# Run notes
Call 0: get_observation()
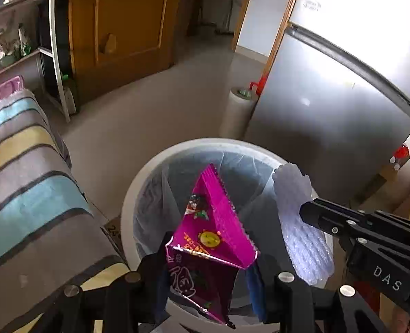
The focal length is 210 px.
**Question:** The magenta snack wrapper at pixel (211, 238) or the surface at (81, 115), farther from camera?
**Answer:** Farther: the surface at (81, 115)

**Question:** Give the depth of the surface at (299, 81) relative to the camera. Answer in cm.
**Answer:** 54.9 centimeters, roughly.

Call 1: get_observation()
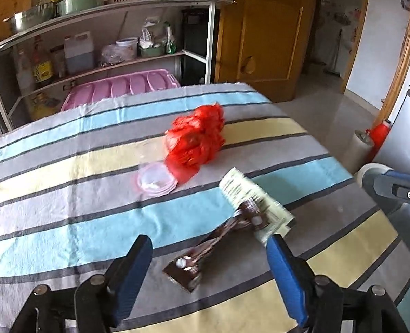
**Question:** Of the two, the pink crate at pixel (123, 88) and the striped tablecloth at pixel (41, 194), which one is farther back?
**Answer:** It's the pink crate.

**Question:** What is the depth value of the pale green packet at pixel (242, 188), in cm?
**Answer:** Estimated at 18.7 centimeters.

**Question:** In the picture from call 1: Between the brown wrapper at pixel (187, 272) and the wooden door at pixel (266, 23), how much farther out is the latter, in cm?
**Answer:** 90.5 centimeters more distance.

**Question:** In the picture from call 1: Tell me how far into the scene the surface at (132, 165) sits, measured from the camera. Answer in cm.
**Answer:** It's 22.7 centimeters away.

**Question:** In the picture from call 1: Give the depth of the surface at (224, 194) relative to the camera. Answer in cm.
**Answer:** Close to 20.1 centimeters.

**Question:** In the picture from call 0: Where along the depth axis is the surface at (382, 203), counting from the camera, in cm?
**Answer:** Around 95.1 centimeters.

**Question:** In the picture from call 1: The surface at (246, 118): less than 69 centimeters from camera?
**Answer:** yep

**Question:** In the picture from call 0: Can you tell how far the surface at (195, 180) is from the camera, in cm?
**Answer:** 31.4 centimeters, roughly.

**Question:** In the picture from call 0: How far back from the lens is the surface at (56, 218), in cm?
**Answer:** It's roughly 13.3 centimeters from the lens.

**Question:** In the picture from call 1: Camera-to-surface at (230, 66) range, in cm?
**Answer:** Estimated at 115.9 centimeters.

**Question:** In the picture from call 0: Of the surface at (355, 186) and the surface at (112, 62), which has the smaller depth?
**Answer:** The surface at (355, 186) is nearer the lens.

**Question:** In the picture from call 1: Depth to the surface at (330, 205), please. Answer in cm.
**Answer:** 19.6 centimeters.

